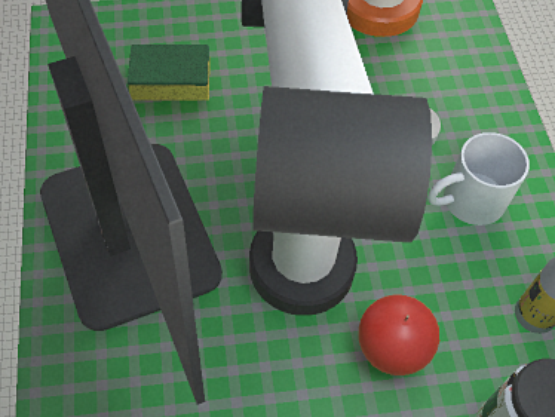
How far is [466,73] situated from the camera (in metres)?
1.042

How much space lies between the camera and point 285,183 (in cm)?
43.9

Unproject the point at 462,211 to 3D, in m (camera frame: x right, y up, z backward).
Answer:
(0.221, -0.004, -0.904)

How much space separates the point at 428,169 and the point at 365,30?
0.667m

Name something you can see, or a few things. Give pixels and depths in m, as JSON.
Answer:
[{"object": "mug", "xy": [488, 166], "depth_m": 0.933}, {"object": "sponge", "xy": [169, 73], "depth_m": 0.971}, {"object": "monitor", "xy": [80, 245], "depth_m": 0.864}]

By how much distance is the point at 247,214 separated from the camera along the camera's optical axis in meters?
0.908

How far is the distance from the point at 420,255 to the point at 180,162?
1.045ft

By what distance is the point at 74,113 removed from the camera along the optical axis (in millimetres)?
638

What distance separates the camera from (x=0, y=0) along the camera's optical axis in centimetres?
207.3

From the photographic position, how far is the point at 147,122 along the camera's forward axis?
97.4 centimetres

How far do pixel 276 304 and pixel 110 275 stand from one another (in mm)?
193

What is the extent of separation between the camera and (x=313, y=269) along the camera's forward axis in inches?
31.46

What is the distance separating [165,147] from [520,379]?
0.501 meters

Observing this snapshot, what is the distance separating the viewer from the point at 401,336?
0.755 meters

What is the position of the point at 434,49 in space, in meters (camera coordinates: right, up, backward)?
(0.220, 0.223, -1.062)
